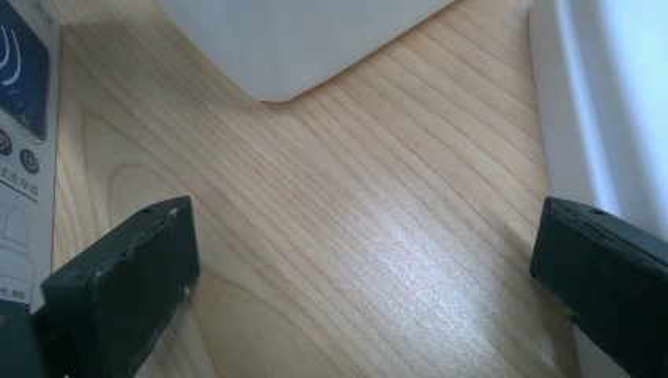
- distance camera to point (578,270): 6.9 cm.
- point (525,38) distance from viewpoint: 13.8 cm.
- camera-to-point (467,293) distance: 9.4 cm.
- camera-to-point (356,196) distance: 10.7 cm.
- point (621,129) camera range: 9.0 cm.
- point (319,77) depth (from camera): 11.6 cm.
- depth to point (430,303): 9.3 cm.
